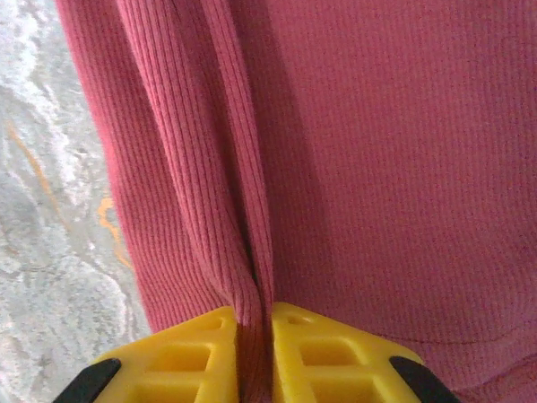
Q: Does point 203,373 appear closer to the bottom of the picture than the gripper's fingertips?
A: Yes.
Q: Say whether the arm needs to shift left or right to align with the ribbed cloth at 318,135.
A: The ribbed cloth at 318,135? right.
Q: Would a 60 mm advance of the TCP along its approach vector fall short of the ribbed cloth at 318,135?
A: No
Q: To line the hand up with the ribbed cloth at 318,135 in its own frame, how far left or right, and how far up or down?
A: The gripper should go 18 mm right and 43 mm up.
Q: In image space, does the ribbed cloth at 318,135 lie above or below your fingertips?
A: In the image, the ribbed cloth at 318,135 is above the fingertips.
